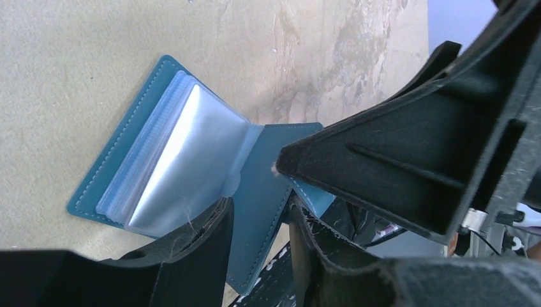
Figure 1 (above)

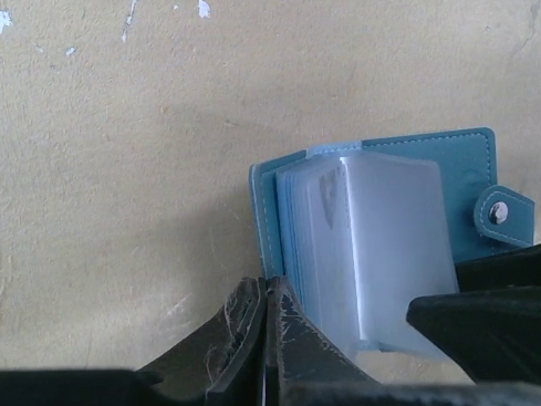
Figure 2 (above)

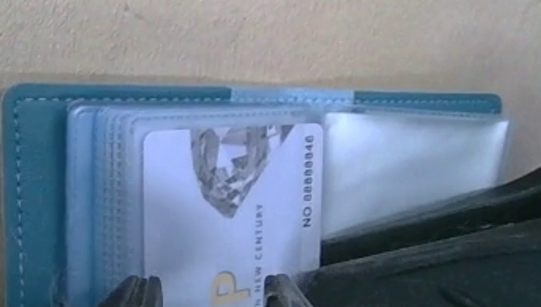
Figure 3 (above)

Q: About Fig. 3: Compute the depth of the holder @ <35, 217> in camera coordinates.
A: 5.9 inches
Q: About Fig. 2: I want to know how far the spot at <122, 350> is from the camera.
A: 7.6 inches
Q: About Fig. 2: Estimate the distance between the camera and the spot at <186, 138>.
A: 7.6 inches
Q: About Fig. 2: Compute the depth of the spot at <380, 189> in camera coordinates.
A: 7.4 inches
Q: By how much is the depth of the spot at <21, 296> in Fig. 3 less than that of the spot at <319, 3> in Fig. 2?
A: 2.3 inches
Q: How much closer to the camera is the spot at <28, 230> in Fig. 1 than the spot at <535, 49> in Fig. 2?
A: 5.0 inches
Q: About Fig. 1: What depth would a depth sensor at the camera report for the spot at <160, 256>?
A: 2.7 inches
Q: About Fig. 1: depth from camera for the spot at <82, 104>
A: 5.6 inches
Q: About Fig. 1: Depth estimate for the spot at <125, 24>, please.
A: 6.0 inches
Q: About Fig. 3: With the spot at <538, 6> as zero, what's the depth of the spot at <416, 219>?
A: -2.9 inches
